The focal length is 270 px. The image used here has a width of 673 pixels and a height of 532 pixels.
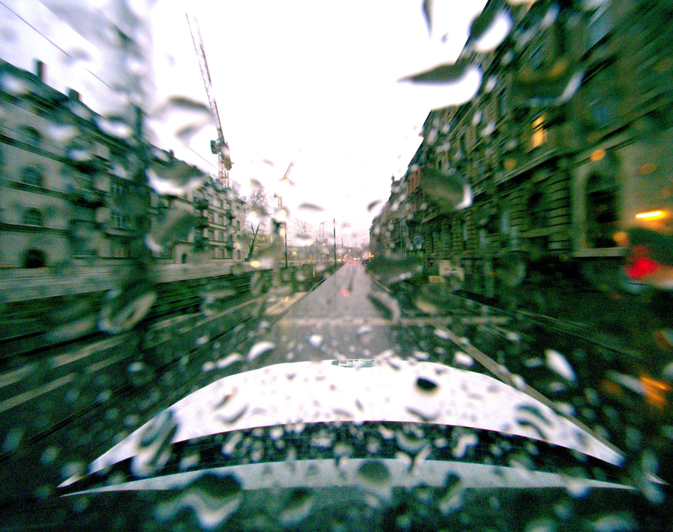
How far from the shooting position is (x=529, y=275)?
623 inches

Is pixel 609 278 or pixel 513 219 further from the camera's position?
pixel 513 219

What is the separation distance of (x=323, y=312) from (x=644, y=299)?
1012cm

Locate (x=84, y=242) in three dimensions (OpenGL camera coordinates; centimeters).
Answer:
(-2376, 226, -2664)

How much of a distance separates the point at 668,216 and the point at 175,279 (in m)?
27.6

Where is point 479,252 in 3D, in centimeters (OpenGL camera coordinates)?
(1206, 116, -2205)

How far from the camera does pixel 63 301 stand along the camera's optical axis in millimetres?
12608

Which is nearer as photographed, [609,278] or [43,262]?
[609,278]

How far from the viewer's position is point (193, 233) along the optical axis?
43362 millimetres

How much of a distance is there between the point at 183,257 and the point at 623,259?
46.4m

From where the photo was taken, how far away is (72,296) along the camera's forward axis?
46.1ft

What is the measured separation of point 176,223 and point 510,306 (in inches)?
1686

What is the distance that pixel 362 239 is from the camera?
64.6 metres

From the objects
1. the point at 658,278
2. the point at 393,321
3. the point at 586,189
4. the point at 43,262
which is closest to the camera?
the point at 393,321

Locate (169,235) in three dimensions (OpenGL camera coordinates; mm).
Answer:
(-22945, 4135, -38093)

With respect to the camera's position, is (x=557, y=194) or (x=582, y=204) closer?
(x=582, y=204)

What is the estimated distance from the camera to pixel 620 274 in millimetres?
10068

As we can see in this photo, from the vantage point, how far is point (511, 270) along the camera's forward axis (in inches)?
661

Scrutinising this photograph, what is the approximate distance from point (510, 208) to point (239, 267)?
29292mm

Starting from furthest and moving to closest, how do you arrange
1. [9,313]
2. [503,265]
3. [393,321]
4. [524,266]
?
[503,265]
[524,266]
[9,313]
[393,321]

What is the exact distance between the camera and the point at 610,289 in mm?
10239

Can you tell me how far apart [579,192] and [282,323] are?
1435 cm

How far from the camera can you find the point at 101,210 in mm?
28024
